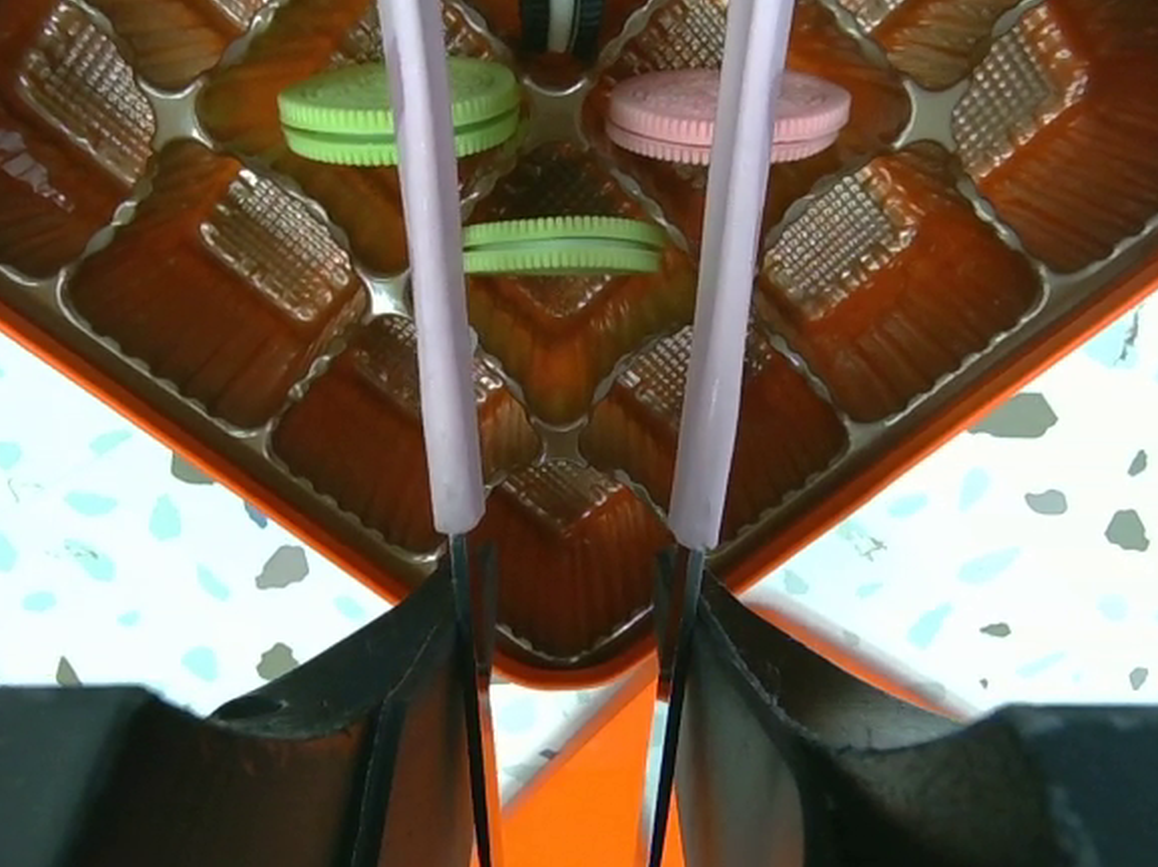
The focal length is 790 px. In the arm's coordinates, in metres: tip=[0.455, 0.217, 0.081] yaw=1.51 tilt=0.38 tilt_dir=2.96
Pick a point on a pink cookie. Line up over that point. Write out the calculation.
Pink cookie: at (661, 109)
Going straight down, the gripper lands at: (563, 412)
Error right in the picture ≈ 0.015 m
Error up in the picture ≈ 0.076 m
Picture right, in the arm's axes = (cos(yaw), sin(yaw)) = (cos(1.51), sin(1.51)) = (0.061, 0.998)
Picture up, in the arm's axes = (-sin(yaw), cos(yaw)) = (-0.998, 0.061)
Move = error right · picture right + error up · picture up = 0.015 · (0.061, 0.998) + 0.076 · (-0.998, 0.061) = (-0.075, 0.020) m
Goal = tip + move = (0.455, 0.217) + (-0.075, 0.020) = (0.380, 0.237) m
Distance to move = √((-0.075)² + 0.020²) = 0.078 m
Lined up already (within 0.02 m)? 0.078 ≥ 0.02, so no
